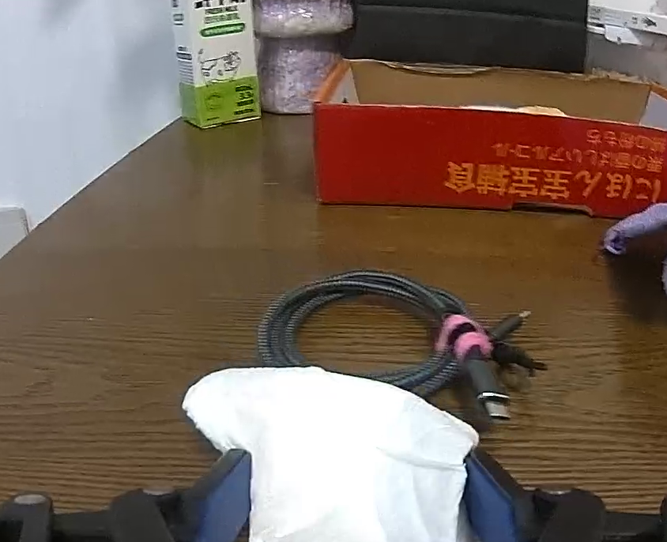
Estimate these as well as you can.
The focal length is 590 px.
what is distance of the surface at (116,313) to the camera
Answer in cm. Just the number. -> 29.7
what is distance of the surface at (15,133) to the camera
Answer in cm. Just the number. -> 85.0
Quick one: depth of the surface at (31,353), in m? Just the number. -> 0.266
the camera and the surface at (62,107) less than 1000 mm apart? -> Yes
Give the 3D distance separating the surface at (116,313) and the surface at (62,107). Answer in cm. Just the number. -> 66.8
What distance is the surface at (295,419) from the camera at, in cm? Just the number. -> 15.9
